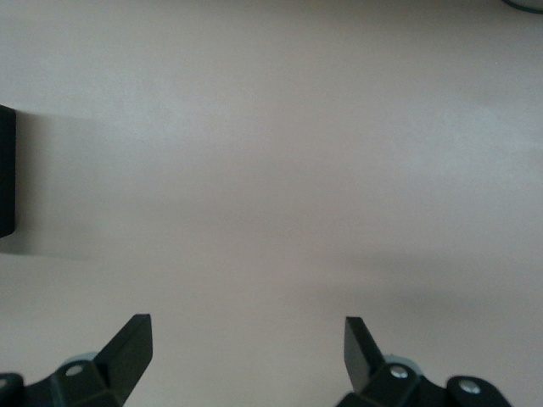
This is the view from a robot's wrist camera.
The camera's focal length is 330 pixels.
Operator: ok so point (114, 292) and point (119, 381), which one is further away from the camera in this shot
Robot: Point (114, 292) is deeper.
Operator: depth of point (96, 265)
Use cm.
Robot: That's 60.0 centimetres.
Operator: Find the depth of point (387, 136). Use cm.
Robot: Point (387, 136) sits about 57.3 centimetres away.
